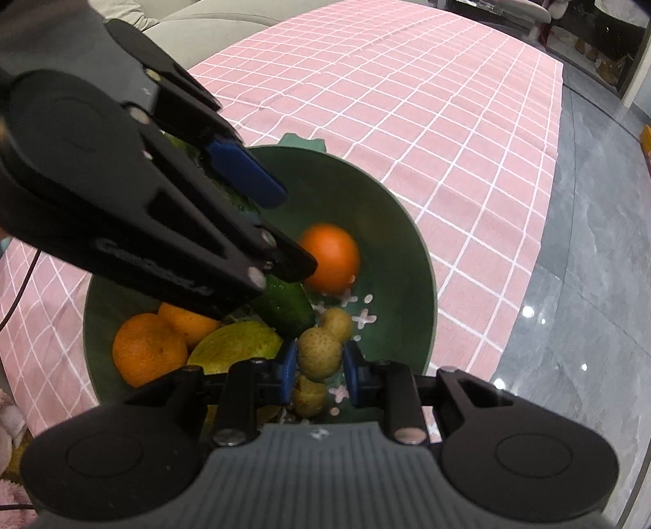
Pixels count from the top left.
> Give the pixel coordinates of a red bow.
not found
> Compute the depth of the small tan fruit at <319, 354> in camera coordinates. Answer in m.
approximately 0.143 m
> the depth at the green bowl at <412, 261>? Answer in m.
approximately 0.139 m
> Seen from the camera, which is farther off, point <489, 163> or point <207, 323>?
point <489, 163>
> Can you measure point <440, 169> to point <270, 371>? Answer in m.
approximately 0.237 m
